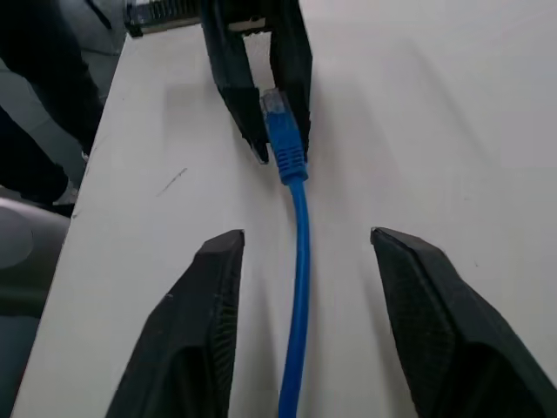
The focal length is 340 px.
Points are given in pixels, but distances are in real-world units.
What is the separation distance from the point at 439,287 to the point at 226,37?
4.85 inches

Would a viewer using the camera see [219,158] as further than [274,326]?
Yes

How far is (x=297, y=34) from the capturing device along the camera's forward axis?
0.481ft

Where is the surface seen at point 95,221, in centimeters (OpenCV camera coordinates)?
(-8.0, 0.5, 15.3)

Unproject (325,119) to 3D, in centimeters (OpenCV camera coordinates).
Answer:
(2.7, -4.6, 17.7)

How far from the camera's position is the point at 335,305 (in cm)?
12.0

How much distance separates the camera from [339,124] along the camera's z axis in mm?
176

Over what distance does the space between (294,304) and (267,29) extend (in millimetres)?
119

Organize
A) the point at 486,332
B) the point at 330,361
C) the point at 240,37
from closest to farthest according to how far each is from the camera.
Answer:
1. the point at 486,332
2. the point at 330,361
3. the point at 240,37

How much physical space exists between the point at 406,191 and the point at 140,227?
12.0 cm

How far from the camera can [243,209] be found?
5.97 inches

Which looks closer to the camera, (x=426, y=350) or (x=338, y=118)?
(x=426, y=350)

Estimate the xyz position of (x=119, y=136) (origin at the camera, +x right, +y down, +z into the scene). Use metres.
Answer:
(-0.081, -0.039, 0.180)

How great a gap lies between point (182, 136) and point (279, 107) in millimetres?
62

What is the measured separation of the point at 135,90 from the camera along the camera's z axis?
19.4 cm

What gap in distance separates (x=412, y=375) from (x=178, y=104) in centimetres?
17.0

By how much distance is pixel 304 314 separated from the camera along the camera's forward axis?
0.354 ft

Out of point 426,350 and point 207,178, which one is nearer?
point 426,350

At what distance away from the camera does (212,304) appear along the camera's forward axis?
66 millimetres

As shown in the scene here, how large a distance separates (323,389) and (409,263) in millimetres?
55

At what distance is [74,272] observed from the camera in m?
0.141

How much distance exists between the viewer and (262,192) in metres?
0.156

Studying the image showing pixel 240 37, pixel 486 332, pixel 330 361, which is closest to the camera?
pixel 486 332
